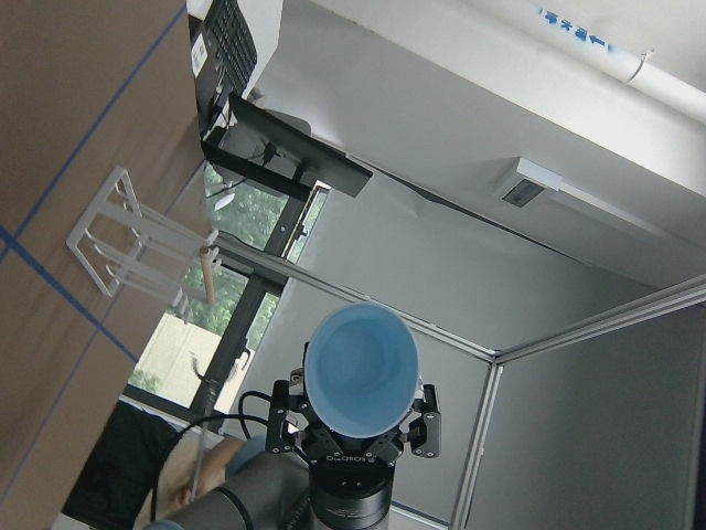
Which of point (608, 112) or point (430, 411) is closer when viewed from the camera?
point (430, 411)

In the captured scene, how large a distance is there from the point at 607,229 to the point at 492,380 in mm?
1802

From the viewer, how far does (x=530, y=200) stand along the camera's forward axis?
107.63 inches

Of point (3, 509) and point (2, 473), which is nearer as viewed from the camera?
point (2, 473)

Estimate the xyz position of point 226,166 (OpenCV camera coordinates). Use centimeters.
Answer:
(-30.6, -24.5, 123.7)

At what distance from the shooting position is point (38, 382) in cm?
77.6

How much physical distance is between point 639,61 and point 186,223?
2.162m

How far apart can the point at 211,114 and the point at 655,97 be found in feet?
6.990

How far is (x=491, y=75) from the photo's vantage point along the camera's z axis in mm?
2305

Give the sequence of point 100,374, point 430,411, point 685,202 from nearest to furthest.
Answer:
point 430,411, point 100,374, point 685,202

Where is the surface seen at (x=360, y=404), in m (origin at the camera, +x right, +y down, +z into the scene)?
(0.005, 0.111, 0.419)

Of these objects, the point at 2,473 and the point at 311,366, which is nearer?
the point at 311,366

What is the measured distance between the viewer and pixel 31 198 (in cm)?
56.4

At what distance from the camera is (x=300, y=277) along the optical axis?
143.7cm

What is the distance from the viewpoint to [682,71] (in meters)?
2.474

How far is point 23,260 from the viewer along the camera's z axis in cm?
60.1

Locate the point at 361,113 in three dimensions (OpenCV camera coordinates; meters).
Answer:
(0.041, -0.826, 2.738)

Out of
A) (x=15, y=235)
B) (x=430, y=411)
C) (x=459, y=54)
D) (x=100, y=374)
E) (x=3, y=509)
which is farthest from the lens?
(x=459, y=54)

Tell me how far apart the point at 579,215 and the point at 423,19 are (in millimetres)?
1358

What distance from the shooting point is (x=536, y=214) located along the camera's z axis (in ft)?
9.723

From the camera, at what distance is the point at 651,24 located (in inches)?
92.74

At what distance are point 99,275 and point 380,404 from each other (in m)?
0.612

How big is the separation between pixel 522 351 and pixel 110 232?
102.6 cm
